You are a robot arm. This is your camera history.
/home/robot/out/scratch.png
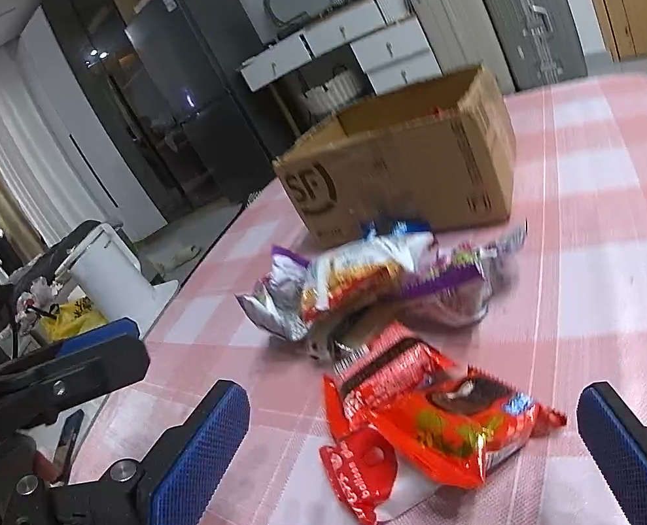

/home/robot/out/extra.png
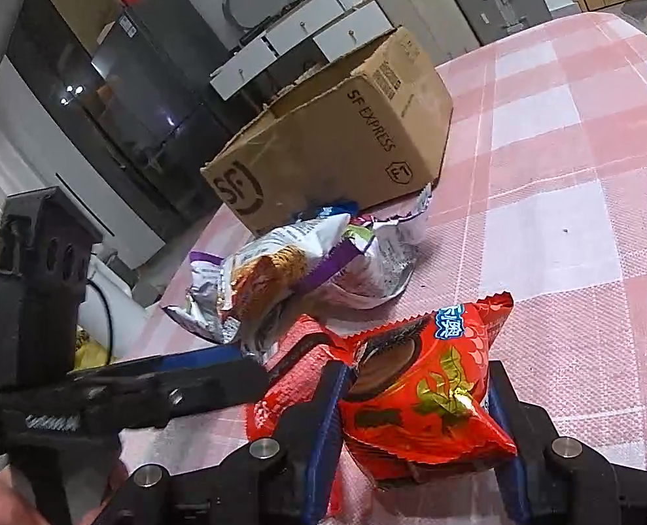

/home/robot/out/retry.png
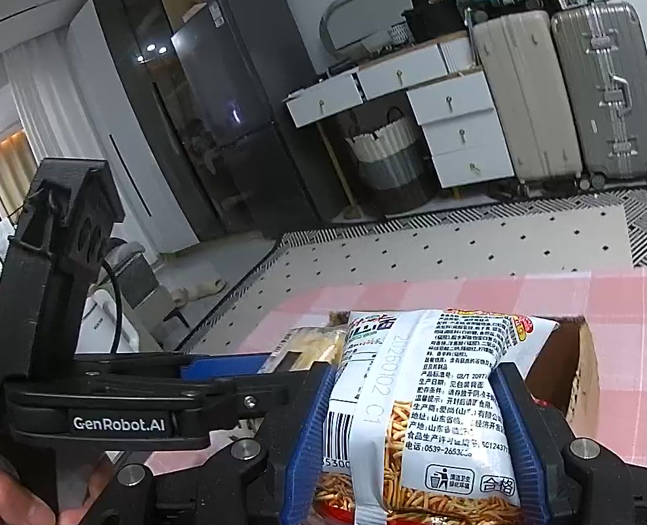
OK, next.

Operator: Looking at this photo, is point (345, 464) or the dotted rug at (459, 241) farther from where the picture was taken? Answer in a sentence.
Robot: Looking at point (345, 464) and the dotted rug at (459, 241), the one further back is the dotted rug at (459, 241).
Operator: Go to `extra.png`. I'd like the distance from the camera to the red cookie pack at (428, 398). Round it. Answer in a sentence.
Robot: The z-distance from the camera to the red cookie pack at (428, 398) is 0.09 m.
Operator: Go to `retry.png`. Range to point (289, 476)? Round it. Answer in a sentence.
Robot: Seen from the camera, point (289, 476) lies at a depth of 0.08 m.
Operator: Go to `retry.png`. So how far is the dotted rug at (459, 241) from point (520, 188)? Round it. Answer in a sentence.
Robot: Going straight from the dotted rug at (459, 241) to point (520, 188) covers 0.47 m.
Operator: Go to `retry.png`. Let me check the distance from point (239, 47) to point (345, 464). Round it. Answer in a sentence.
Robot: The distance separating point (239, 47) and point (345, 464) is roughly 2.53 m.
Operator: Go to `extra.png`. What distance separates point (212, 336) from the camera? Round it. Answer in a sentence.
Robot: The photo places point (212, 336) at a depth of 0.32 m.
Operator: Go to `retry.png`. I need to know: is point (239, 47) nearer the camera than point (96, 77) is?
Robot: yep
